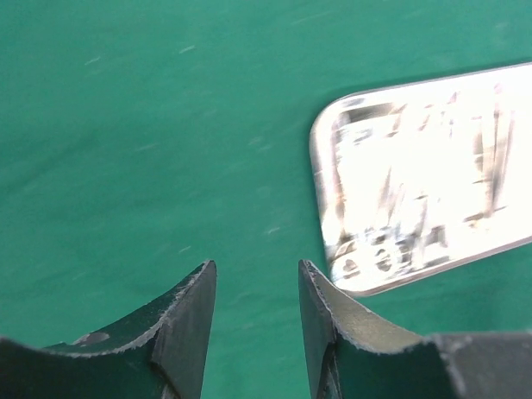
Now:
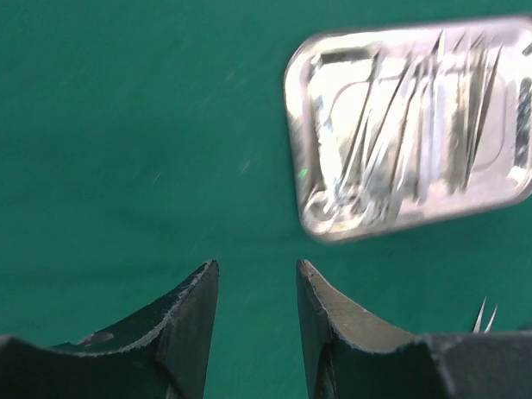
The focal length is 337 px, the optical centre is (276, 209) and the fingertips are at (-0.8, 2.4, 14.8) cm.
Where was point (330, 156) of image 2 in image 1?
[356, 210]
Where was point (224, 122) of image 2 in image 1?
[251, 186]
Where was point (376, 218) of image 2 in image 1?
[404, 266]
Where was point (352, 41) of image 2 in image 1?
[375, 99]
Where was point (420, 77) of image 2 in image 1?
[440, 126]
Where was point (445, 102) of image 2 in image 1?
[466, 148]
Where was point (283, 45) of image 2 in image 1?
[308, 108]
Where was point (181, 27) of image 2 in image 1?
[205, 94]
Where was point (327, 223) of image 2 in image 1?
[354, 274]
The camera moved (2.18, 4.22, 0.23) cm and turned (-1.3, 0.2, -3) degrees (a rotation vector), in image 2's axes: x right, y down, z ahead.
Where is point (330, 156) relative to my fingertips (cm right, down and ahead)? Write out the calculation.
Match in image 1: (356, 210)
Lens distortion: small
With the camera's turn undone = (356, 210) rotated by (1.3, -0.2, 3) degrees = (355, 207)
Disparity in y = 207 − 156 = 51 px
Pixels from centre = 207 − 209 = -2 px
Depth = (focal length × move down − pixels from centre × move ahead) ÷ disparity = (337 × 4.22 − (-2) × 0.23) ÷ 51 = (1422.14 − (-0.46)) ÷ 51 = 1422.6 ÷ 51 = 27.9 cm
Right of the camera = (x − centre x) × depth ÷ focal length = (330 − 276) × 27.9 ÷ 337 = 4.5 cm
Down from the camera = (y − centre y) × depth ÷ focal length = (156 − 209) × 27.9 ÷ 337 = -4.4 cm
Offset = (right, down, depth) − fingertips = (4.5, -4.4, 27.9) − (-0.8, 2.4, 14.8) = (5.3, -6.8, 13.1) cm
Between the fingers? no
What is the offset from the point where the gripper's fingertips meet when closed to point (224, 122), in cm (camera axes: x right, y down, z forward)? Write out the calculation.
Match in image 1: (251, 186)
Lens distortion: small
With the camera's turn undone = (251, 186) rotated by (1.3, -0.2, 3) degrees = (251, 177)
Disparity in y = 177 − 122 = 55 px
Pixels from centre = 177 − 209 = -32 px
Depth = (focal length × move down − pixels from centre × move ahead) ÷ disparity = (337 × 4.22 − (-32) × 0.23) ÷ 55 = (1422.14 − (-7.36)) ÷ 55 = 1429.5 ÷ 55 = 26.0 cm
Right of the camera = (x − centre x) × depth ÷ focal length = (224 − 276) × 26.0 ÷ 337 = -4.0 cm
Down from the camera = (y − centre y) × depth ÷ focal length = (122 − 209) × 26.0 ÷ 337 = -6.7 cm
Offset = (right, down, depth) − fingertips = (-4.0, -6.7, 26.0) − (-0.8, 2.4, 14.8) = (-3.2, -9.1, 11.2) cm
Between the fingers? no
